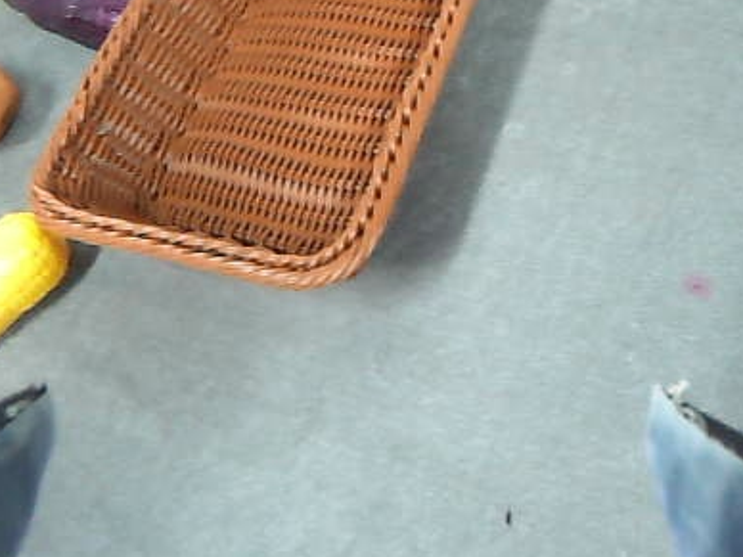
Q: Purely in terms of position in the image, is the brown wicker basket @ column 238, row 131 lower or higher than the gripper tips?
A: Higher
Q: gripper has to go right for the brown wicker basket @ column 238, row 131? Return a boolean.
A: False
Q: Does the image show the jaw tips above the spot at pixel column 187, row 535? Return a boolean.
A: True
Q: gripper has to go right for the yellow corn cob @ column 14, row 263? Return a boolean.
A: False
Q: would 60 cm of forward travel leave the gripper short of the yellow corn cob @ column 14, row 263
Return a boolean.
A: False
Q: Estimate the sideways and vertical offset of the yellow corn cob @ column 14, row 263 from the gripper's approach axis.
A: Left 183 mm and down 99 mm
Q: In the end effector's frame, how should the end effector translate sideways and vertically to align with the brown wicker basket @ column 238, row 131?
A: Left 75 mm and down 46 mm
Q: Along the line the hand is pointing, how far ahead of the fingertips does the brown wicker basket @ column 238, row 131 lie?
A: Around 364 mm
